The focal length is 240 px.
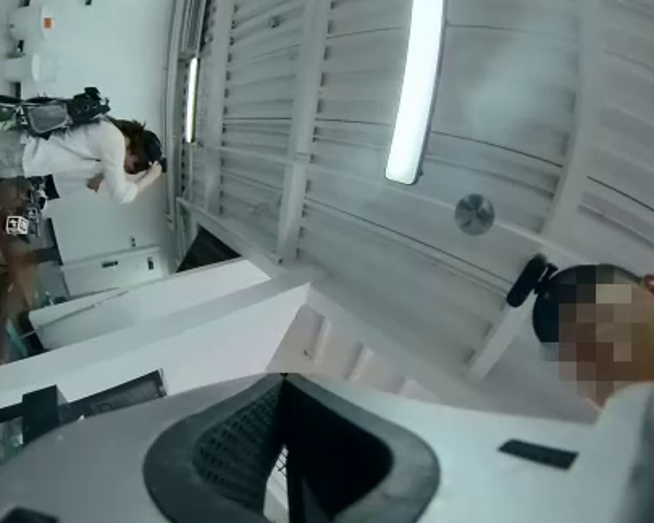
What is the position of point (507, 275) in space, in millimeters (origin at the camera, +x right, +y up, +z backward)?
(1189, -95, -1473)

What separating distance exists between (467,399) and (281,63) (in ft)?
11.288

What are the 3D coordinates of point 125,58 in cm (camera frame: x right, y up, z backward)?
(-325.3, 350.0, -247.6)

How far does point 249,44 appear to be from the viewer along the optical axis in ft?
7.624

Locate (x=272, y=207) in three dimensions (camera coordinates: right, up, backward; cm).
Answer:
(-63.3, 63.8, -276.4)

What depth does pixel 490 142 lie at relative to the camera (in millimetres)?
1340

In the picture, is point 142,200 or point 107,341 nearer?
point 107,341

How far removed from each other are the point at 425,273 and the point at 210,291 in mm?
2181

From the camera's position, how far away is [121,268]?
3.964 meters

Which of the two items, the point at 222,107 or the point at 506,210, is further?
the point at 222,107

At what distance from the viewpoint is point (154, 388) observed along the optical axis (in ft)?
4.942

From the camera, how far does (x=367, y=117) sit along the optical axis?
1.794 metres

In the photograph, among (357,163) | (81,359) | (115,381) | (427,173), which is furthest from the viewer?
(357,163)

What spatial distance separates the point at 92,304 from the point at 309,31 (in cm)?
317.0

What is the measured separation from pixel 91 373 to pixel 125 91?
4583mm

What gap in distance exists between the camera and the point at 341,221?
221.8cm

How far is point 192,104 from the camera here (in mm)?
2948

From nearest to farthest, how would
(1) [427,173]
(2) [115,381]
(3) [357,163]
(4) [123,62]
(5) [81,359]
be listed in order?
(5) [81,359] < (2) [115,381] < (1) [427,173] < (3) [357,163] < (4) [123,62]

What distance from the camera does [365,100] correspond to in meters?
1.762

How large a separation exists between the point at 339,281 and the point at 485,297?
4.083ft

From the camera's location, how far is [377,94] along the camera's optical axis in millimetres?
1692

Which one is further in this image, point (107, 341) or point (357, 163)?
point (357, 163)

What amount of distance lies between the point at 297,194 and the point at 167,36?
4.173 metres
